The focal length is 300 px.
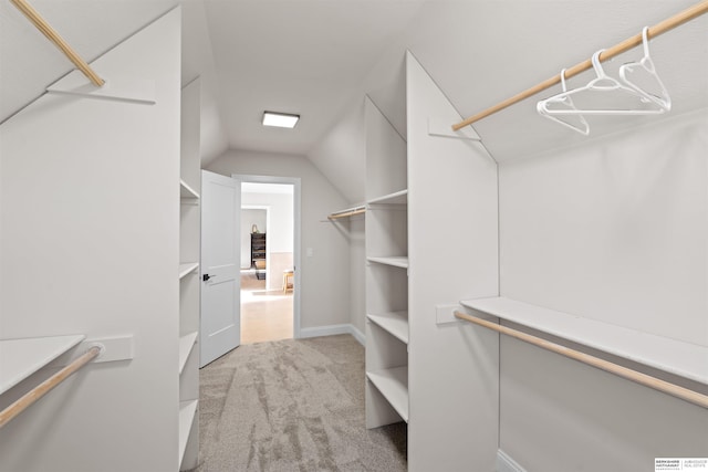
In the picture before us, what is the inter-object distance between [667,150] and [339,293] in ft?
12.6

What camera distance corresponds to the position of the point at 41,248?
1.16 metres

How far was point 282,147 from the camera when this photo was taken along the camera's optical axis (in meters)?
3.91

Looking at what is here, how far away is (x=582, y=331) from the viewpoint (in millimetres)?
1166

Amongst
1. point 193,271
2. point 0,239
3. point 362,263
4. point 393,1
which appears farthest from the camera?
point 362,263

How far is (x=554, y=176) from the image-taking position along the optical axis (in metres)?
1.47

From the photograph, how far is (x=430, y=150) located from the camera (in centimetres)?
168

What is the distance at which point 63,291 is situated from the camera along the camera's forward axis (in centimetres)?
118

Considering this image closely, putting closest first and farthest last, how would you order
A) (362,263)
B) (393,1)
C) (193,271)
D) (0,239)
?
(0,239), (393,1), (193,271), (362,263)

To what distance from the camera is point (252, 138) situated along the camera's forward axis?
3568 millimetres

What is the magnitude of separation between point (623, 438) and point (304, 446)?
1735 mm

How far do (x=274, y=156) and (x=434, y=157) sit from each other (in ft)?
9.79

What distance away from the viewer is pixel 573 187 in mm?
1380

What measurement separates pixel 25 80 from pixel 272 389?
2646mm

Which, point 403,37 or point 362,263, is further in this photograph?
point 362,263

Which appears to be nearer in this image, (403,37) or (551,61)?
(551,61)

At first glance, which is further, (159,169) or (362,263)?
(362,263)

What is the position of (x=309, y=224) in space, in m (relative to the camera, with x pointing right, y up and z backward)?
(-0.64, 0.16, -4.34)

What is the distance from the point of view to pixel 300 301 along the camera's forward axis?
14.0ft

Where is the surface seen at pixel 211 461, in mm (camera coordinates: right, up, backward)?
(-893, -1418, -1909)

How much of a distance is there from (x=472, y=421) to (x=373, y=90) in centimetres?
224

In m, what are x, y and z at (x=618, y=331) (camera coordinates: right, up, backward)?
(1.02, -0.37, -1.17)

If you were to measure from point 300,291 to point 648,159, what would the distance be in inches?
150
